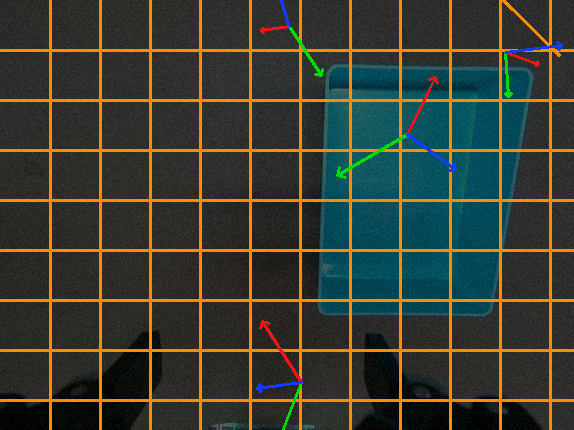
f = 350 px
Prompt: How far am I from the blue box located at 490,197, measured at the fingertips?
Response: 42.3 centimetres away.

